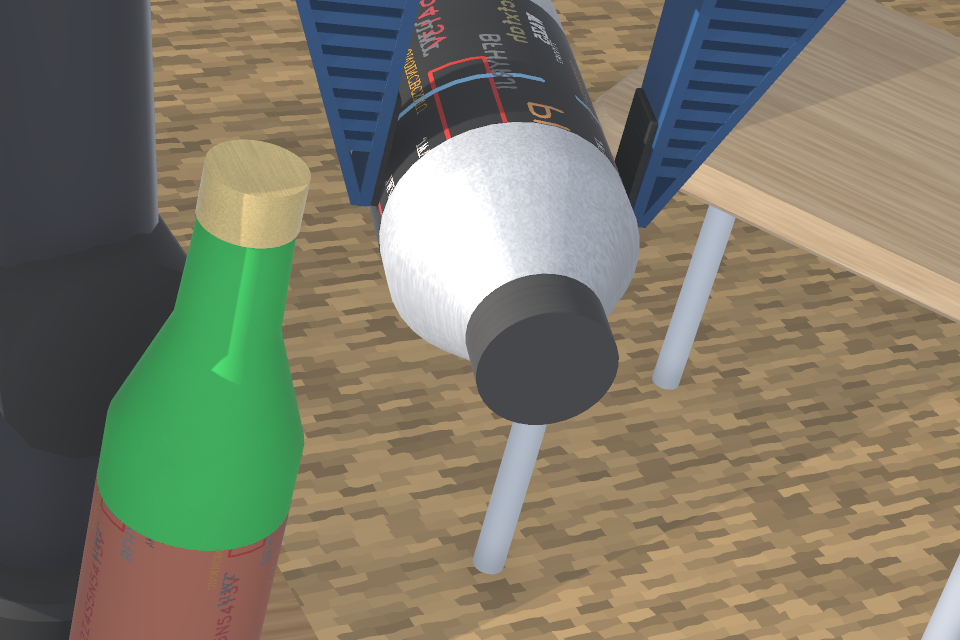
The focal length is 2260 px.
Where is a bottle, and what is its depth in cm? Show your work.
Position in the image: (204, 426)
Edges: (123, 383), (298, 413)
Size in the image = √((298 − 123)² + (413 − 383)²) = 178 px
True size ≈ 5.3 cm
Depth = focal length × true size ÷ size in the image = 2260 × 5.3 ÷ 178 = 67.3 cm
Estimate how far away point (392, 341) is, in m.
2.232
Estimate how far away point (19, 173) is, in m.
0.673
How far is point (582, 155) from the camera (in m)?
0.483
